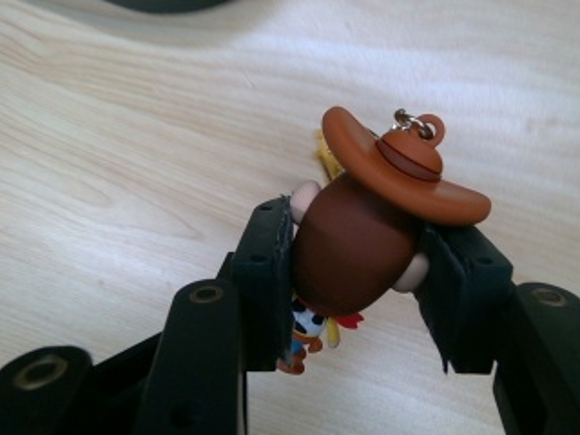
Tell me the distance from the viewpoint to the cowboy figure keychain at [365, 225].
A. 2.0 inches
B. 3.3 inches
B
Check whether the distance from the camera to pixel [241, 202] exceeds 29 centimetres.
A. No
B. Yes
A
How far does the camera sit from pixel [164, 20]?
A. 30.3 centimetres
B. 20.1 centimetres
B
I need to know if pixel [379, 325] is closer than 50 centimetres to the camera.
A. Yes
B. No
A
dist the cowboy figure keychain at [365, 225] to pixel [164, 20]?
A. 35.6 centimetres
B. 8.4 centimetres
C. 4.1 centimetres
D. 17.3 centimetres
D
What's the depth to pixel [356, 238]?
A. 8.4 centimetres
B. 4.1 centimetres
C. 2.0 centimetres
A
